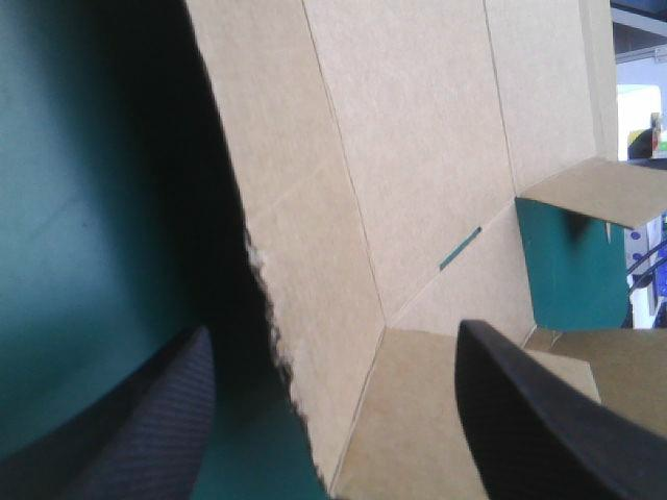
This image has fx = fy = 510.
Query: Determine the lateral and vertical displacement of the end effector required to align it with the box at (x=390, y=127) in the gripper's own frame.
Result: Right: 2.9 centimeters, then up: 2.8 centimeters.
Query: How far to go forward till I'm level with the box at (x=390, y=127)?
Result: 14.6 centimeters.
